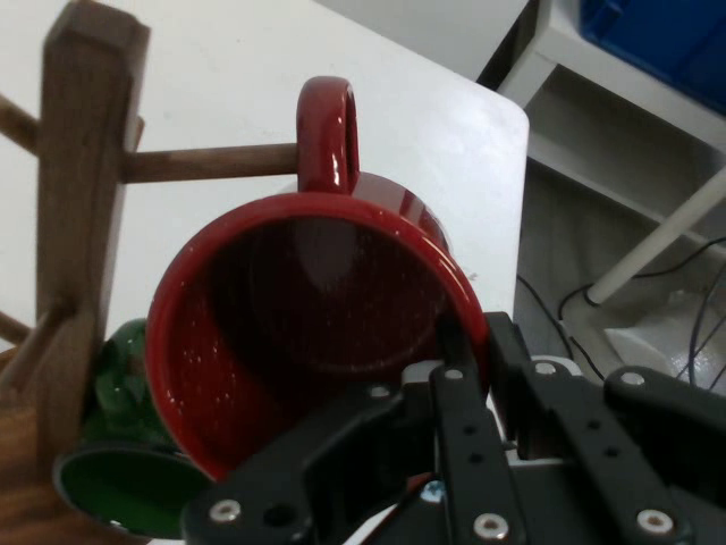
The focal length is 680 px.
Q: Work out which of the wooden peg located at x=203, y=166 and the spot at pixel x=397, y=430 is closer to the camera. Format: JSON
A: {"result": "spot at pixel x=397, y=430"}
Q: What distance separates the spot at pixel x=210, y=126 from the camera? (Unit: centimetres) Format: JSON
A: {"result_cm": 59.2}
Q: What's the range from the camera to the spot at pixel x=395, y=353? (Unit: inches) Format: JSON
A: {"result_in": 9.6}
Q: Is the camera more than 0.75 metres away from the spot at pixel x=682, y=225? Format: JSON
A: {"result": true}
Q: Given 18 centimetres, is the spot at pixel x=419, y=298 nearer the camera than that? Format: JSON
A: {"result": false}
